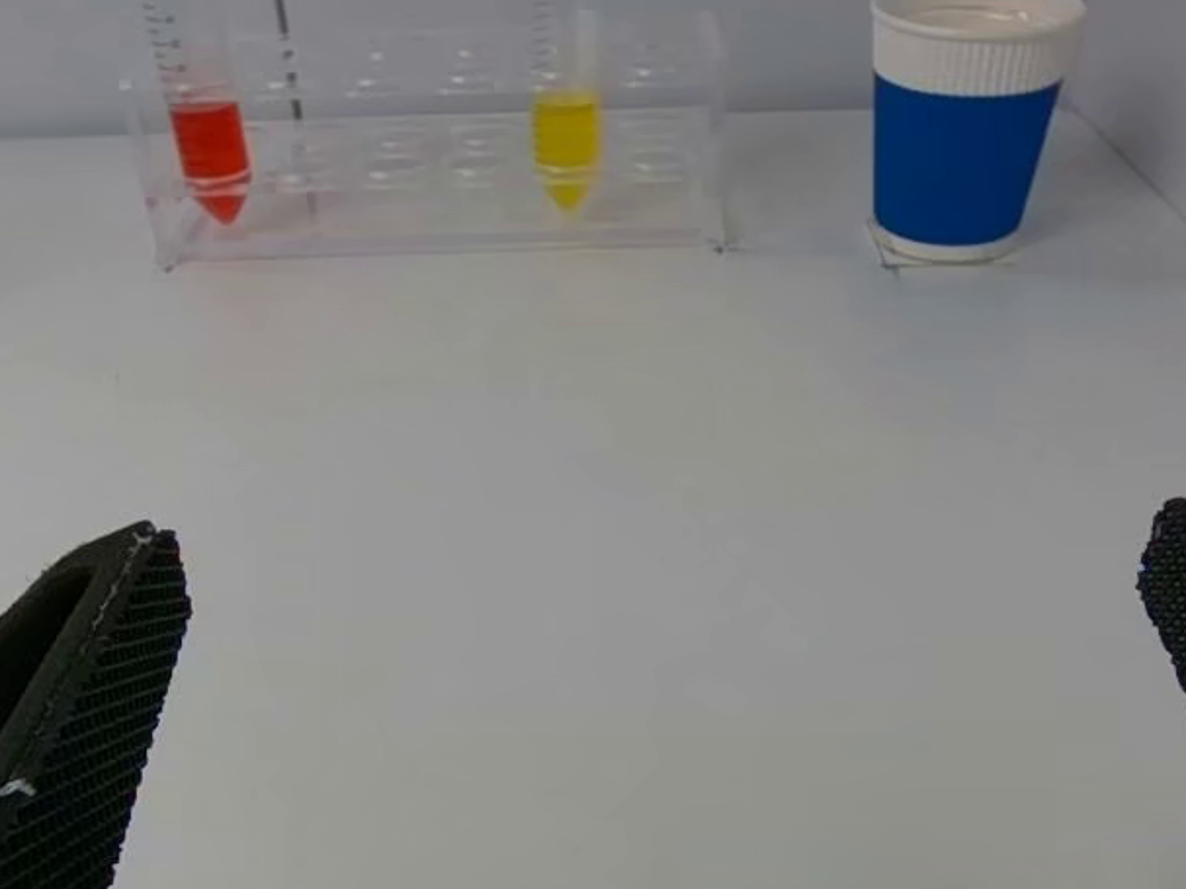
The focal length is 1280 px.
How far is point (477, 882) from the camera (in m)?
0.273
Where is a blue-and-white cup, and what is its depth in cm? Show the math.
Position in the image: (970, 34)
Endpoints: (874, 120), (1048, 120)
Size in the image = 1048 - 874 = 174 px
Real size ≈ 6.3 cm
Depth = focal length * real size / size in the image = 1280 * 6.3 / 174 = 46.3 cm
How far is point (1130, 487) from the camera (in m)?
0.382
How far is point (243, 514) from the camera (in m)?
0.385
